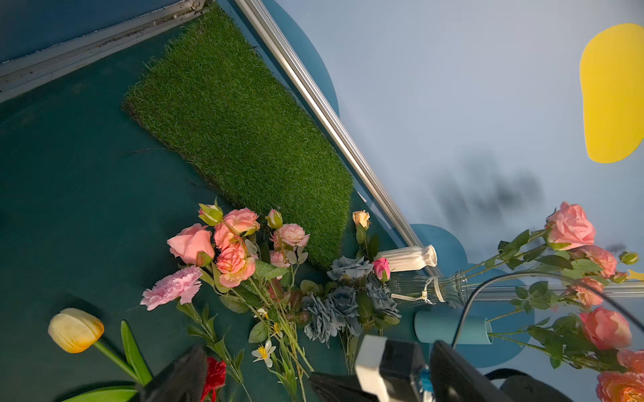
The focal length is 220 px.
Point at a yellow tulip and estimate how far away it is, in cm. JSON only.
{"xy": [74, 330], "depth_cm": 22.9}
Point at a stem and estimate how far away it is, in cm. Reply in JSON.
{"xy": [99, 345], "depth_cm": 24.9}
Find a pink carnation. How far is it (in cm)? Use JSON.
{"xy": [182, 283], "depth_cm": 26.9}
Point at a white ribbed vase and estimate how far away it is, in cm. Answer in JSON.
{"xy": [410, 258], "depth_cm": 56.3}
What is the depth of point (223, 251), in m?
0.30
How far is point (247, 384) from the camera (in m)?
0.36
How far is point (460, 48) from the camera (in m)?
0.40
